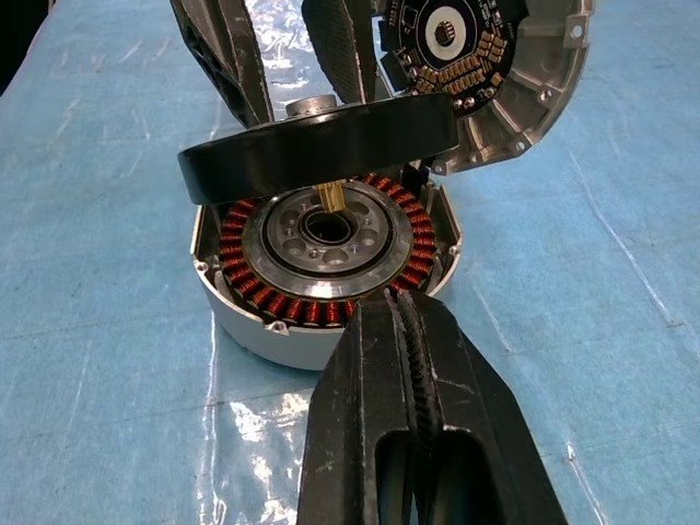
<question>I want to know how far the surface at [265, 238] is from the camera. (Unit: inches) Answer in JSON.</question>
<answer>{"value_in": 5.7}</answer>
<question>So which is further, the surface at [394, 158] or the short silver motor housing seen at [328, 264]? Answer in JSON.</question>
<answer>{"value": "short silver motor housing seen at [328, 264]"}</answer>
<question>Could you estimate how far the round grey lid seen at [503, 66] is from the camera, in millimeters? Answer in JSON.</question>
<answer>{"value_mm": 130}</answer>
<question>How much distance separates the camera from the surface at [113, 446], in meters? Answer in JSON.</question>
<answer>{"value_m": 0.134}</answer>
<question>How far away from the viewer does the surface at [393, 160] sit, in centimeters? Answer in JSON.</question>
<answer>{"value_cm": 9.2}</answer>
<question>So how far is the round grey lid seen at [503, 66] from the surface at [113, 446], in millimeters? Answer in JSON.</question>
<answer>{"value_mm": 169}</answer>
